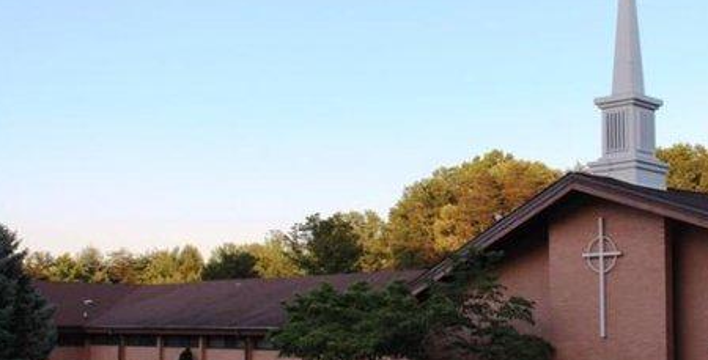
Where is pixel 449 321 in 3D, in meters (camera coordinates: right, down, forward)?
(1.94, 2.89, 22.23)

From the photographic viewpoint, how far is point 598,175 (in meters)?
23.7

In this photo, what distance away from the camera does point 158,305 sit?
46.4 m

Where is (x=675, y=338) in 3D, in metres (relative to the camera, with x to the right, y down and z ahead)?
(6.23, 3.08, 20.98)

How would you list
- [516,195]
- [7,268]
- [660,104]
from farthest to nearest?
[516,195]
[7,268]
[660,104]

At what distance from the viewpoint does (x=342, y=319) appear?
23.9m

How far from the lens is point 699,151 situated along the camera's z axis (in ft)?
218

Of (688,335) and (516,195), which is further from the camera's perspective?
(516,195)

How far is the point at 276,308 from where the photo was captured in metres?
38.9

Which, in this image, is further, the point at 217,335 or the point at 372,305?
the point at 217,335

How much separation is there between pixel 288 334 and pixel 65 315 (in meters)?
25.6

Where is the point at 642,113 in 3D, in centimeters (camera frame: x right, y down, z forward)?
(649, -149, 2434)

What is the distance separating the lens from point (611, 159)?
953 inches

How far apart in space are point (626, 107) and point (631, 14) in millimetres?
2874

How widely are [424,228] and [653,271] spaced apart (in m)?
58.8

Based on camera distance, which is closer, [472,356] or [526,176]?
[472,356]

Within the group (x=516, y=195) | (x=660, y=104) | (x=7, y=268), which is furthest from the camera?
(x=516, y=195)

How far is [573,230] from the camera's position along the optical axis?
22.6 meters

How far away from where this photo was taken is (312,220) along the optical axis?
203ft

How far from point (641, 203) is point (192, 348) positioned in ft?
80.6

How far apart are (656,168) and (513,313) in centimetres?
504

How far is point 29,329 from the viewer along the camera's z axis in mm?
37786

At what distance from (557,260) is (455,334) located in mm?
2770
